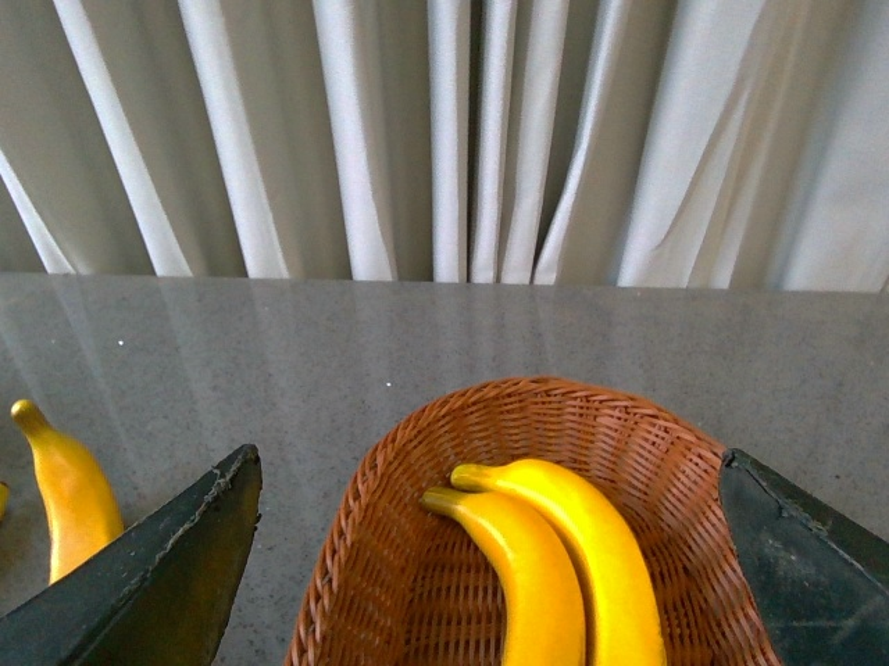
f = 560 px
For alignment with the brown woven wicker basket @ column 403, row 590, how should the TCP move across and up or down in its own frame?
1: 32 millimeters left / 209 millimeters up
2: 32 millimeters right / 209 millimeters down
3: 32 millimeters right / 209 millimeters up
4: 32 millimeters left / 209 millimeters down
4

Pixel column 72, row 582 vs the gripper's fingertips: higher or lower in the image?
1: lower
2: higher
1

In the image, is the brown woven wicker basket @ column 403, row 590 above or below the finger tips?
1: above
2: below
2

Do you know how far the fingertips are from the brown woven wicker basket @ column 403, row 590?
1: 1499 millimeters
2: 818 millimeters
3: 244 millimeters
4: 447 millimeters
3

